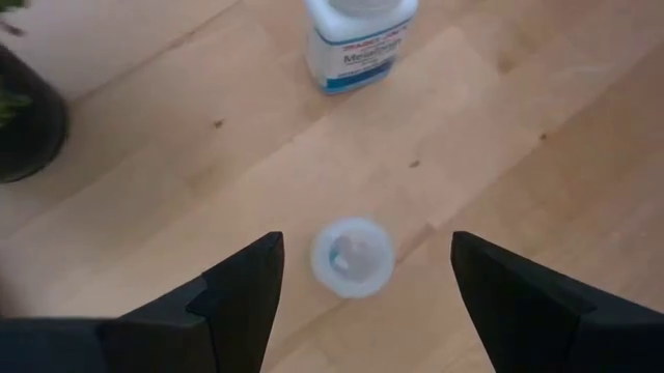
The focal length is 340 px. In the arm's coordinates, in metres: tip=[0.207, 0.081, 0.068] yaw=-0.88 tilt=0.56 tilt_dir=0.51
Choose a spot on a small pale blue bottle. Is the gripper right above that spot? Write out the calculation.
Small pale blue bottle: at (353, 258)
Where the gripper would land: (337, 252)
Error right in the picture ~ 0.010 m
Error up in the picture ~ -0.004 m
Picture right, in the arm's axes = (cos(yaw), sin(yaw)) = (cos(-0.88), sin(-0.88)) = (0.637, -0.771)
Picture up, in the arm's axes = (-sin(yaw), cos(yaw)) = (0.771, 0.637)
Move = error right * picture right + error up * picture up = 0.010 * (0.637, -0.771) + (-0.004) * (0.771, 0.637) = (0.003, -0.010) m
New position = tip + move = (0.207, 0.081) + (0.003, -0.010) = (0.210, 0.071) m
Length of the move = sqrt(0.003**2 + (-0.010)**2) = 0.010 m
Lined up (within 0.02 m)? 0.010 < 0.02, so yes
